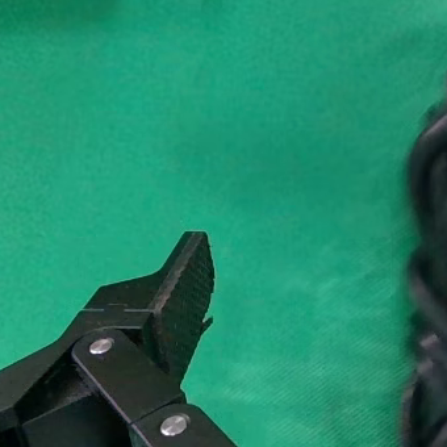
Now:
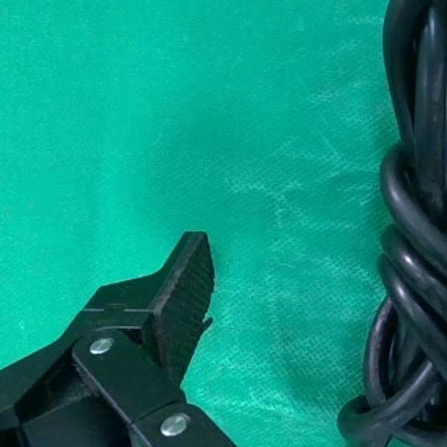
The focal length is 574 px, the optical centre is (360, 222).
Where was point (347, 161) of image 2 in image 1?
[382, 255]
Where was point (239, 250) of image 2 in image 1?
[297, 329]
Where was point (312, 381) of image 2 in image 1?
[358, 437]
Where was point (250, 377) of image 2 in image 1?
[306, 435]
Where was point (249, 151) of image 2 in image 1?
[304, 250]
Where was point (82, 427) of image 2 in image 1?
on the gripper
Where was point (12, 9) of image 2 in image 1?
[119, 145]
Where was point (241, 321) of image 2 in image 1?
[298, 387]
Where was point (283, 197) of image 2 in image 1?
[332, 285]
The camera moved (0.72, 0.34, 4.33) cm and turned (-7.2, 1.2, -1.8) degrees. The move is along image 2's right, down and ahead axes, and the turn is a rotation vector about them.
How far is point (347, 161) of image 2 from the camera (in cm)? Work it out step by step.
In image 1: (382, 255)
Lens distortion: small
Corrected for the turn = (382, 255) rotated by (7.2, -1.2, 1.8) degrees = (370, 183)
Shift in x = 370 - 347 = 23 px
Pixels from centre = 370 - 360 = 10 px
Depth = (focal length * move right - pixels from centre * move ahead) / shift = (574 * 0.72 - 10 * 4.33) / 23 = (413.28 - 43.3) / 23 = 369.98 / 23 = 16.1 cm
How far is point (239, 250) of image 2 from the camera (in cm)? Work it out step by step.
In image 1: (297, 329)
Lens distortion: small
Corrected for the turn = (297, 329) rotated by (7.2, -1.2, 1.8) degrees = (284, 254)
Shift in x = 284 - 239 = 45 px
Pixels from centre = 284 - 360 = -76 px
Depth = (focal length * move right - pixels from centre * move ahead) / shift = (574 * 0.72 - (-76) * 4.33) / 45 = (413.28 - (-329.08)) / 45 = 742.36 / 45 = 16.5 cm
